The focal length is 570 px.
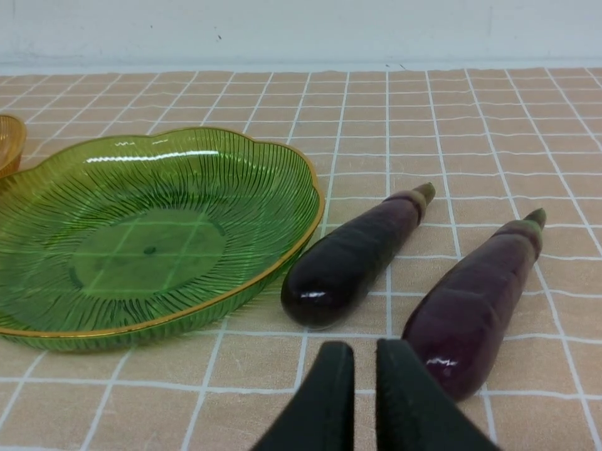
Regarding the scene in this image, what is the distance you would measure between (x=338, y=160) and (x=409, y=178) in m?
0.07

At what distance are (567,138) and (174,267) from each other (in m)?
0.34

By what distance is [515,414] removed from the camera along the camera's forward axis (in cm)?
25.7

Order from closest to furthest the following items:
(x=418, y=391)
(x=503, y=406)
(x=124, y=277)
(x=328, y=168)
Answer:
(x=418, y=391)
(x=503, y=406)
(x=124, y=277)
(x=328, y=168)

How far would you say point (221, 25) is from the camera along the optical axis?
69.3 centimetres

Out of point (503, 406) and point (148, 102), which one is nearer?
point (503, 406)

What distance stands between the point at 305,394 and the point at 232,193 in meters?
0.35

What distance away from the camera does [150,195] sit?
1.434ft

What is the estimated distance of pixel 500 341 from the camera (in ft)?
0.85

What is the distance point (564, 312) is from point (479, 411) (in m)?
0.09

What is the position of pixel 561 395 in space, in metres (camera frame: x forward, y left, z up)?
(0.263, -0.124, -0.082)

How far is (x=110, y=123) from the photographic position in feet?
1.93

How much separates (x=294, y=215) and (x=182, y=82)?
14.00 inches

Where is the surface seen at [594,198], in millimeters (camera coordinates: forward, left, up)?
(399, -212, 20)

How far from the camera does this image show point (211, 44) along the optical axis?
70.8 centimetres

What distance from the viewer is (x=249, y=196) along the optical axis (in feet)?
1.39

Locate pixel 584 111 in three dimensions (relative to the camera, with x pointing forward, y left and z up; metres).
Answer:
(0.517, -0.265, 0.107)

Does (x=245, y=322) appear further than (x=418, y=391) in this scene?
Yes

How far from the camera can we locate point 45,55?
758 mm

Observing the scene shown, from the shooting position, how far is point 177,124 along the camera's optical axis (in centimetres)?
57.1

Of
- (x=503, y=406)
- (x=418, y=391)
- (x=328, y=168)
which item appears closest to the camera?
(x=418, y=391)

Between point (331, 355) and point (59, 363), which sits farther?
point (59, 363)

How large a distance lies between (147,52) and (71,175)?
1.126 ft
